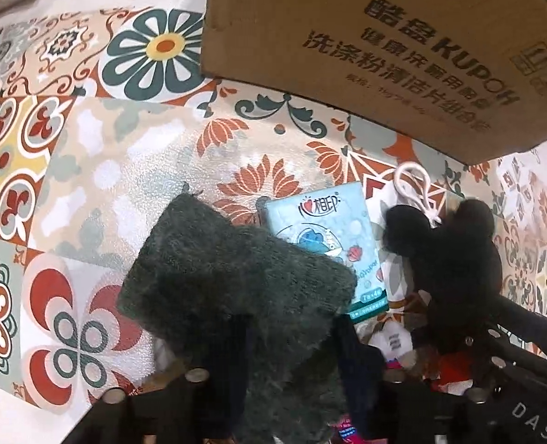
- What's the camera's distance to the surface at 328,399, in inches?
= 4.0
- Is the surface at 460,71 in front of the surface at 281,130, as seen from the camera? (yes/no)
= yes
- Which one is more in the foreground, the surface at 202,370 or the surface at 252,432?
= surface at 202,370
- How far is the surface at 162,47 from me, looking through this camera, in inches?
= 6.4
